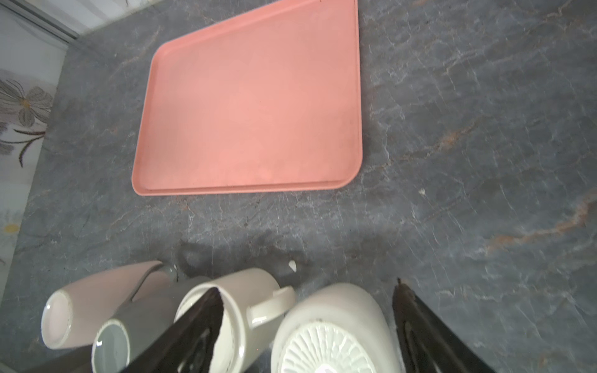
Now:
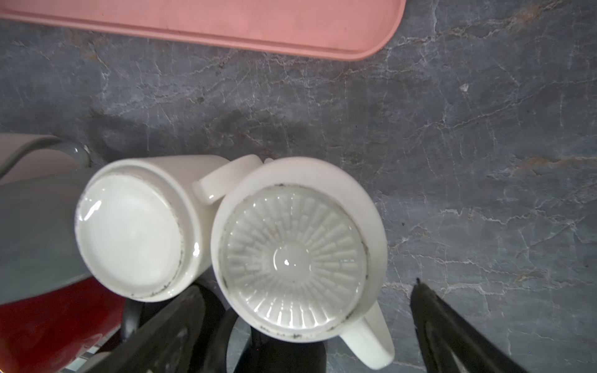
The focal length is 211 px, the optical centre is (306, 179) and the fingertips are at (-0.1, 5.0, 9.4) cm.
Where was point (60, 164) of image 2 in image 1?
[160, 281]
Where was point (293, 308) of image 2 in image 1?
out of view
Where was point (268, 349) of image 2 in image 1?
out of view
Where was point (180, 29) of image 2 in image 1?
[234, 185]
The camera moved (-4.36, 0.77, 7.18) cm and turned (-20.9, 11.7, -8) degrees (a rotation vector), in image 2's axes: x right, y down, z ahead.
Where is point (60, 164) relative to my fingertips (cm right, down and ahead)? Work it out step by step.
Same point in image 1: (160, 281)
Lens distortion: small, but non-square pixels can throw off triangulation
Depth by eye ~ 17.9 cm
Right of the camera ~ -21.0 cm
Down from the camera ~ -1.1 cm
Offset = (right, down, depth) - fingertips = (-21.0, -1.1, 17.9) - (-0.1, 5.0, 9.4) = (-20.9, -6.1, 8.5) cm
Between the fingers? no
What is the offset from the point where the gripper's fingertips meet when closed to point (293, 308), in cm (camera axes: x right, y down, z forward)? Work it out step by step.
Same point in image 1: out of view, so can't triangulate
Depth by eye ~ 9.2 cm
Right of the camera ~ -0.6 cm
Down from the camera ~ 5.3 cm
Offset = (right, down, depth) - fingertips = (-0.6, 5.3, 9.2) - (-0.1, 5.0, 9.4) = (-0.5, 0.3, -0.2) cm
Between the fingers? yes
